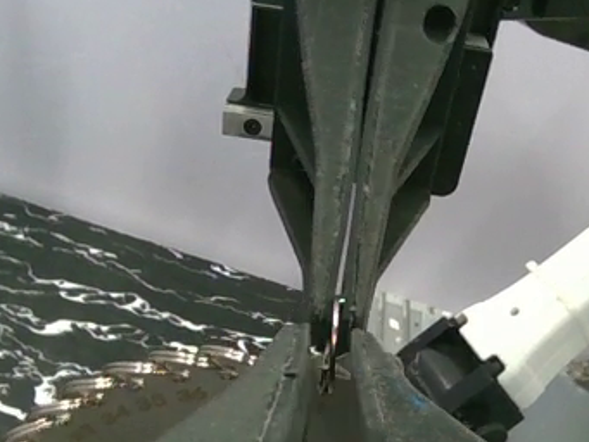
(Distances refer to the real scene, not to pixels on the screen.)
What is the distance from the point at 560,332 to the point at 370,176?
315 mm

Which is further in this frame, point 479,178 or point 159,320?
point 479,178

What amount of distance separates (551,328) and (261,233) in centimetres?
38.1

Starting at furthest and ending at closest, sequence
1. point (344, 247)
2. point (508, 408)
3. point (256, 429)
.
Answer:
point (508, 408), point (344, 247), point (256, 429)

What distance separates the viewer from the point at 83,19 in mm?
667

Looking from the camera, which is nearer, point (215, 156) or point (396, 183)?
point (396, 183)

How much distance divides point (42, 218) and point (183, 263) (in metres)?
0.152

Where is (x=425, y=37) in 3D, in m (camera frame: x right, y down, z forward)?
(0.032, -0.044, 0.164)

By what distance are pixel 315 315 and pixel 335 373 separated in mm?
14

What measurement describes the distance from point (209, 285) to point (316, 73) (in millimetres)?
546

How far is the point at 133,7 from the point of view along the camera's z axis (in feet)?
2.145

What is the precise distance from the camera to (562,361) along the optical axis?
1.414 feet

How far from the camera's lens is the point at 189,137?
705 millimetres

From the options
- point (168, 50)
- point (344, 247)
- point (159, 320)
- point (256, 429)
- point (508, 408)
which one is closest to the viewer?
point (256, 429)

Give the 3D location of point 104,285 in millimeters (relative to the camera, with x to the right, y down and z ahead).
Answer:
(-177, 61, 643)

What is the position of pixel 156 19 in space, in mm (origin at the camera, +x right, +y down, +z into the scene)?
(-129, -188, 656)

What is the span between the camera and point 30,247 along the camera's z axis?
663 millimetres

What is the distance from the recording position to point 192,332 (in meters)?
0.620

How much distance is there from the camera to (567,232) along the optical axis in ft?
2.304

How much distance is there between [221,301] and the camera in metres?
0.677

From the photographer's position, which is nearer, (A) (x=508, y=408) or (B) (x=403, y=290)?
(A) (x=508, y=408)

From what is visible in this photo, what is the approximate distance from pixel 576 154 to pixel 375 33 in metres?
0.562

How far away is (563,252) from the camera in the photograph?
0.439 metres
